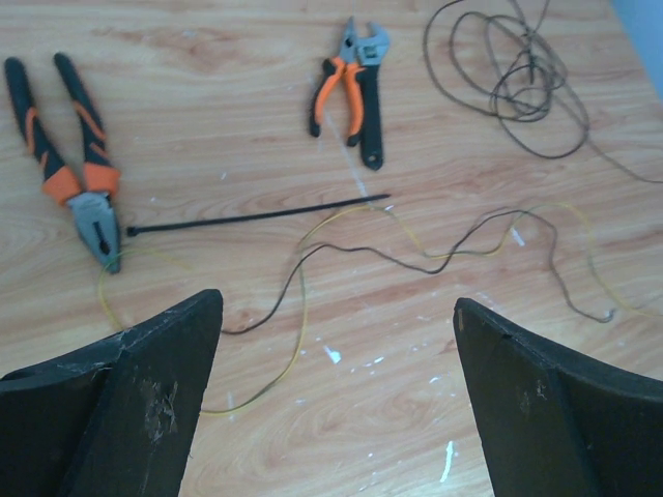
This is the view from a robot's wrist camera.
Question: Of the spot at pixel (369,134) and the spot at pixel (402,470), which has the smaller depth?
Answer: the spot at pixel (402,470)

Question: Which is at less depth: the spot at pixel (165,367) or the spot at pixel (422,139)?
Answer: the spot at pixel (165,367)

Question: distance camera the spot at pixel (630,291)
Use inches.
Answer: 19.0 inches

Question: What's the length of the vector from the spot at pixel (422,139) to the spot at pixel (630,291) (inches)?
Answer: 12.3 inches

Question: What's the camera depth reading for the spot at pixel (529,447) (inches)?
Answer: 3.5 inches

